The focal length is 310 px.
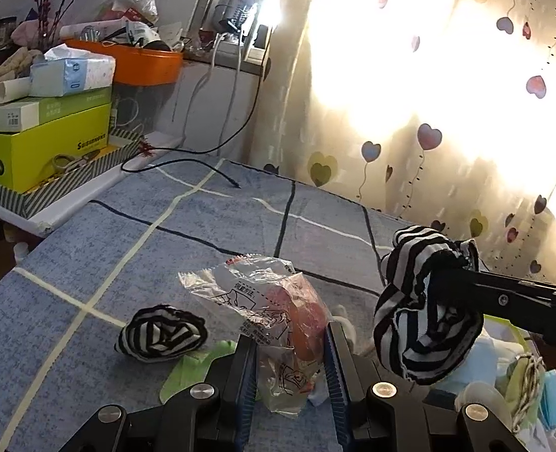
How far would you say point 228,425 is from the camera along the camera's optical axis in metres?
0.07

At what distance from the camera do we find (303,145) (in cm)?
66.3

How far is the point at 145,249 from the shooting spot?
0.33m

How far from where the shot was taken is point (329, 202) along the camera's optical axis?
2.016 feet

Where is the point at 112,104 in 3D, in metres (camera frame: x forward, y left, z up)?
(0.551, 0.351, 0.265)

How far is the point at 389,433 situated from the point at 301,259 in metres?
0.35

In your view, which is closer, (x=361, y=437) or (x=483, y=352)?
(x=361, y=437)

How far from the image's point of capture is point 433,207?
717 millimetres

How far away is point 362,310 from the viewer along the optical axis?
35.5 centimetres

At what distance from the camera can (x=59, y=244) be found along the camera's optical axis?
11.28 inches

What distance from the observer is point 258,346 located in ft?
0.35

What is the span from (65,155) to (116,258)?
267 mm

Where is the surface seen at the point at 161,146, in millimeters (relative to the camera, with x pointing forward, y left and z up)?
(657, 266, 186)

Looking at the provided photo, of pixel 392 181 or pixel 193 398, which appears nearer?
pixel 193 398

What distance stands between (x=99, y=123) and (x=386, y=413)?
24.60 inches

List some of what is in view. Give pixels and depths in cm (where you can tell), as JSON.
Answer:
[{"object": "black cable", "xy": [234, 182]}, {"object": "heart-patterned curtain", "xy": [466, 92], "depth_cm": 58.8}, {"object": "cluttered white shelf", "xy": [39, 197], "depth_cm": 32.3}, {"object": "clear plastic packet", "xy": [263, 308]}]

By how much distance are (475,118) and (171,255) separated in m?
0.73

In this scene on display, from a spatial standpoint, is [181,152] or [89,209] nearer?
[89,209]
